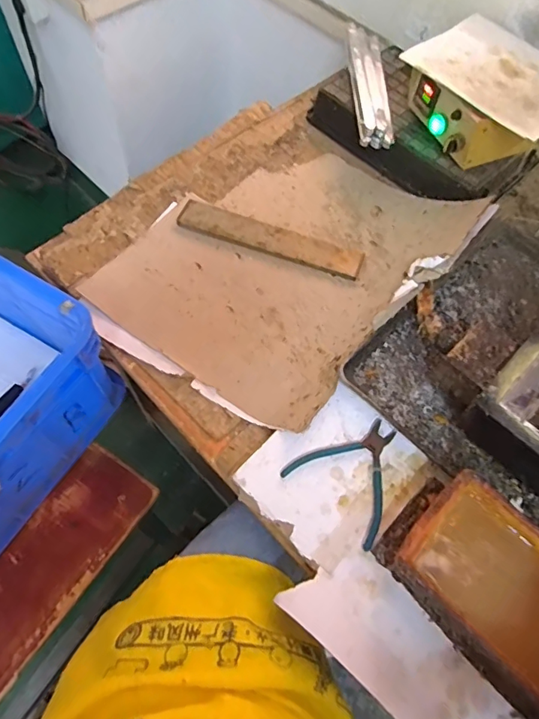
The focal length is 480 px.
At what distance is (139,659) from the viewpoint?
0.493m

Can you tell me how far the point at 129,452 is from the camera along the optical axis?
1.410 meters

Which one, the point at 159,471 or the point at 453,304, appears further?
the point at 159,471

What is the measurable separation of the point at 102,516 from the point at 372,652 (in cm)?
38.9

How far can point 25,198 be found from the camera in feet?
6.449

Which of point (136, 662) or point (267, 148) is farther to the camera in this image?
point (267, 148)

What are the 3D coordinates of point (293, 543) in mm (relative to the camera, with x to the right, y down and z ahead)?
(27, 208, 542)

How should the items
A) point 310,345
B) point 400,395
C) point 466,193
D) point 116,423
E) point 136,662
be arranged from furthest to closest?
point 116,423 > point 466,193 > point 310,345 > point 400,395 > point 136,662

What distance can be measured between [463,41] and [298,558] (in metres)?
0.827

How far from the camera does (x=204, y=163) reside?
848mm

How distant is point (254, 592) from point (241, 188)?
632 millimetres

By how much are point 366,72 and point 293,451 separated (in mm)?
702

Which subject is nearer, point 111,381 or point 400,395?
point 400,395

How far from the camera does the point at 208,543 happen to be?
60.5cm

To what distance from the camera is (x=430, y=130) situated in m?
0.802

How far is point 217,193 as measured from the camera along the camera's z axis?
0.841m

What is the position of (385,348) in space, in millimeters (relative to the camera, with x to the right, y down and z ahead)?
(161, -15, 665)

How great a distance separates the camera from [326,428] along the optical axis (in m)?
0.609

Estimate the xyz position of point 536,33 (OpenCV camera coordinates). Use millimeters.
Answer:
(446, -546, 801)

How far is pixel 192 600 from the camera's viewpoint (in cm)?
53.1

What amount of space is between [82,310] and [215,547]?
0.337 meters

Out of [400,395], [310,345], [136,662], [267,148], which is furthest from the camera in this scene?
[267,148]

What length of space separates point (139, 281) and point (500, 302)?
542 mm
